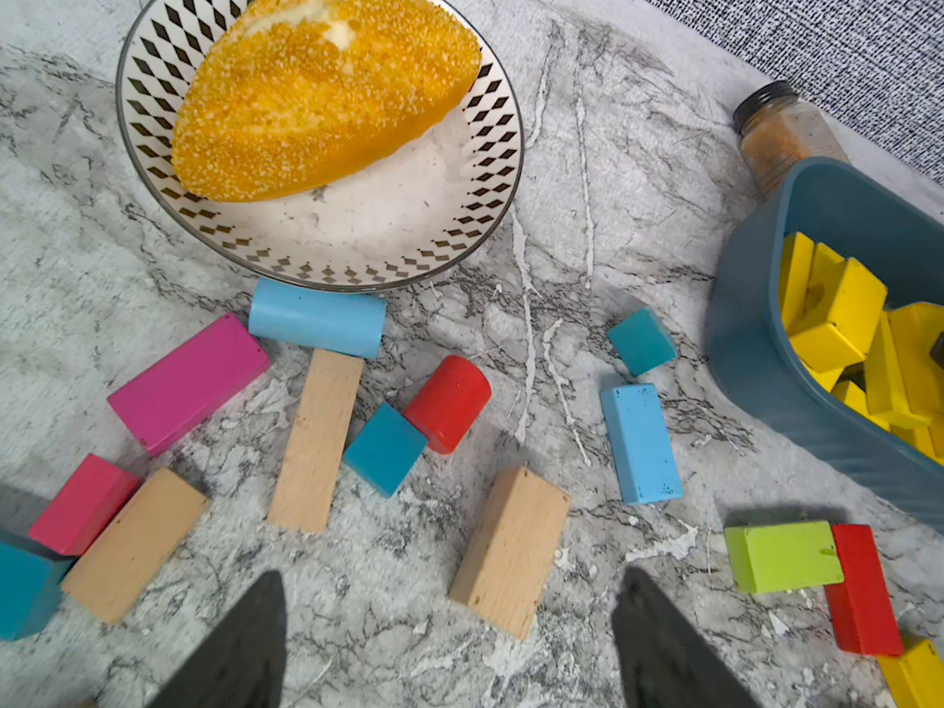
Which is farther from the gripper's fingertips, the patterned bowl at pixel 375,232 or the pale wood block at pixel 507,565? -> patterned bowl
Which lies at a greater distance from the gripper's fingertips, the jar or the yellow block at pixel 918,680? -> jar
